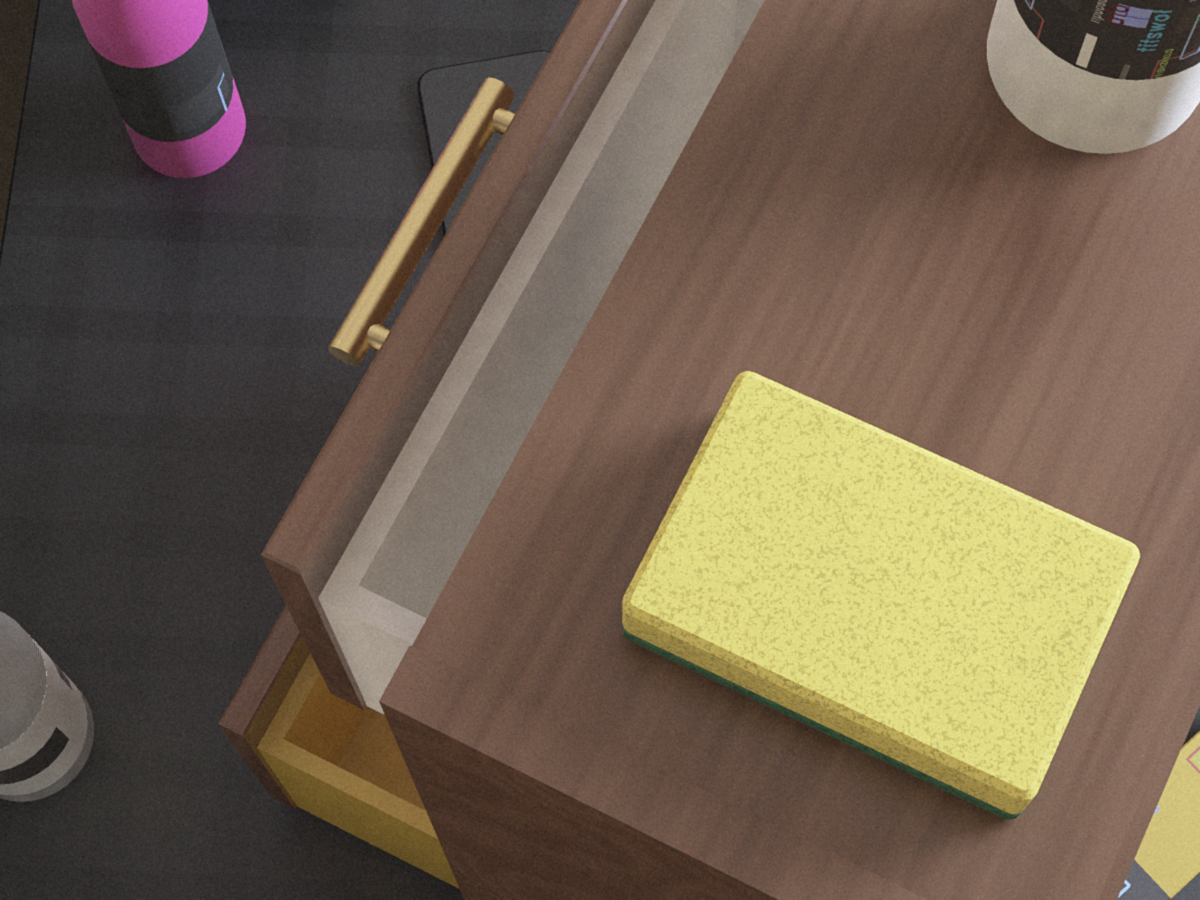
How much extra distance from the camera does pixel (100, 673) have compared with pixel (755, 11)? Measure in m. No need to be exact. 0.35 metres.
Say how far pixel (234, 757) is from the sponge at (879, 594). Measure in m. No need to be exact. 0.61 metres.
How far is the sponge at (879, 594) from me, looking through this camera? Measure in m. No need to be exact. 0.55 metres.
Find the distance between pixel (234, 757) and the camera. Measure in m. No need to be exact. 1.10 metres.
Depth of pixel (467, 104) from the viewer? Measure in m. No need to be exact. 1.21 metres.
Pixel (316, 331) — depth? Measure in m. No need to be exact. 1.18 metres.
please estimate depth for pixel (80, 873)
Measure in m. No need to be exact. 1.08 metres.
